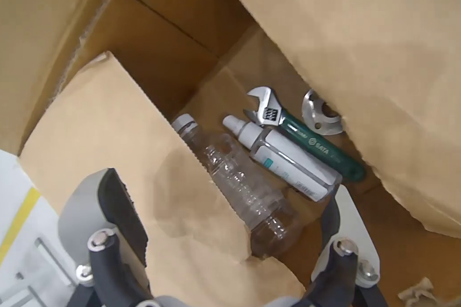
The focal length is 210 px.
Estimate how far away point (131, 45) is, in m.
0.14
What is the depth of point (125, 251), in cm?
8.1
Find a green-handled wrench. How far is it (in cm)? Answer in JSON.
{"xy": [270, 113], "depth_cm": 22.3}
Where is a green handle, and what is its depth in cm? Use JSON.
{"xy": [317, 145], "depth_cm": 21.3}
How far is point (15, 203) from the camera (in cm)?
147.8
